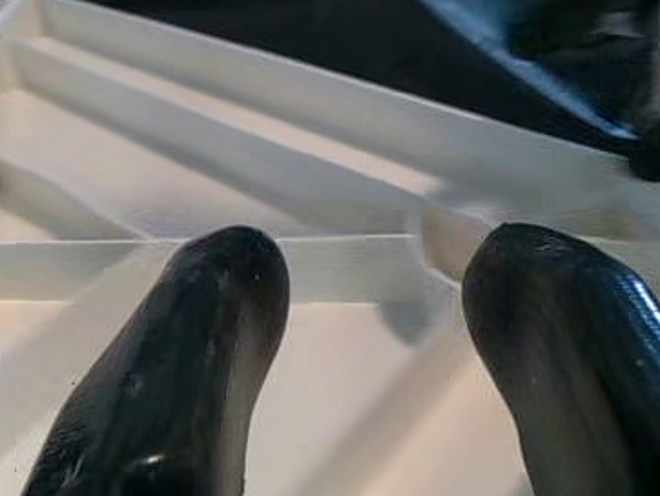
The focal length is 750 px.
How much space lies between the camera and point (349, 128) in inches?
10.99

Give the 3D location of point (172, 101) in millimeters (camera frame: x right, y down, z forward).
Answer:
(-70, -65, 323)

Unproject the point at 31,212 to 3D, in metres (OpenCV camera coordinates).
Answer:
(-0.123, -0.015, 0.303)

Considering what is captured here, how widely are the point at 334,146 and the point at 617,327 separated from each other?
21.7 centimetres

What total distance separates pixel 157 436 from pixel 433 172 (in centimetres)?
20.3

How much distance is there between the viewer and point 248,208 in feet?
0.936

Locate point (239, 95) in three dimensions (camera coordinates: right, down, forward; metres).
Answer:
(-0.040, -0.067, 0.324)

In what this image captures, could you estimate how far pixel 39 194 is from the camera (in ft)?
0.986

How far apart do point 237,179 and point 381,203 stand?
7.9 centimetres

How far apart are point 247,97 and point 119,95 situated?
0.071 metres

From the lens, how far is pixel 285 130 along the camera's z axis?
29.8cm

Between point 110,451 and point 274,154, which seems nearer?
point 110,451

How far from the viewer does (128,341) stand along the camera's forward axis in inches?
2.81

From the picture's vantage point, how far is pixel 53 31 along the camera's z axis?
426 mm

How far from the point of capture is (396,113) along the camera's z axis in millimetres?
261

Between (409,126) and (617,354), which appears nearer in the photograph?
(617,354)

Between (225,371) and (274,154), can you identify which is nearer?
(225,371)

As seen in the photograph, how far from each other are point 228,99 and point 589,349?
279 mm

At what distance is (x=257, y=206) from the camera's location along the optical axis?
0.286 meters

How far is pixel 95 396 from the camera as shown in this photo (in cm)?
6.6

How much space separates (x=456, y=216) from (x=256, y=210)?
3.43 inches
